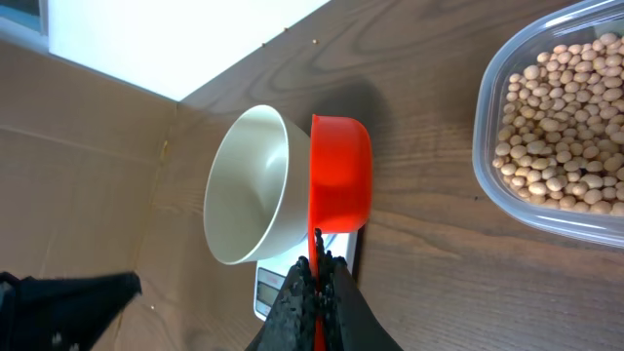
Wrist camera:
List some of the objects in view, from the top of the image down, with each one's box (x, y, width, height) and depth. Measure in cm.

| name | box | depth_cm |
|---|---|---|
| clear plastic container | [473, 0, 151, 247] | 16.0 |
| white bowl | [204, 105, 106, 159] | 40.8 |
| white digital kitchen scale | [254, 232, 104, 89] | 38.8 |

